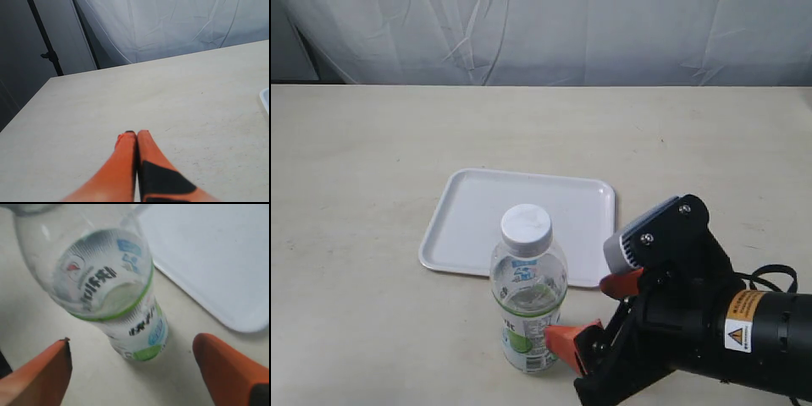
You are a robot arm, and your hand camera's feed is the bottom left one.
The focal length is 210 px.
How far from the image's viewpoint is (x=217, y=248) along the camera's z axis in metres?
0.30

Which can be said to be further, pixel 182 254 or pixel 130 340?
pixel 182 254

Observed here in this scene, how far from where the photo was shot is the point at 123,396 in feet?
0.77

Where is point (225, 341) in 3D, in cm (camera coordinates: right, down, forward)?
(10.6, 5.2, 24.1)

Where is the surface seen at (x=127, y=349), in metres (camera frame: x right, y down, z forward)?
(-0.007, 0.053, 0.208)

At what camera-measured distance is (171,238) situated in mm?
330

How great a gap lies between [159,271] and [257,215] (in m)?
0.17

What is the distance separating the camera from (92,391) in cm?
24.5

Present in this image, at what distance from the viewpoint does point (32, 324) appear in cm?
30.7

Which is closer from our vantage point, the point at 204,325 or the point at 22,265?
the point at 204,325

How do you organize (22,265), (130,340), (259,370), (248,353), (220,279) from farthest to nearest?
(22,265) → (220,279) → (248,353) → (130,340) → (259,370)

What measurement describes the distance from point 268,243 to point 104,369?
0.28 meters

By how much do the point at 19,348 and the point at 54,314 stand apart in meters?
0.07

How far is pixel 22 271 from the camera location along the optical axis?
36.7 centimetres

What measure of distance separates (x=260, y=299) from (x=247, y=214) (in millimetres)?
145

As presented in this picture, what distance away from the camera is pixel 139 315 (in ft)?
0.50

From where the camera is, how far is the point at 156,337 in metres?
0.21

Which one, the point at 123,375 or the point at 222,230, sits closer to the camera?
the point at 123,375

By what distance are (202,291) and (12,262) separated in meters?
0.33

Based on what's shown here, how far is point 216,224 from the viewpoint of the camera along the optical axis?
0.32 meters

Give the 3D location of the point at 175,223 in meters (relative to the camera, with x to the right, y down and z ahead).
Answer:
(0.068, -0.121, 0.344)

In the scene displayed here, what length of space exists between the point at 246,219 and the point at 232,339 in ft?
0.62

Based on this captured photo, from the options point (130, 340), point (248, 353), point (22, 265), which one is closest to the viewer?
point (130, 340)
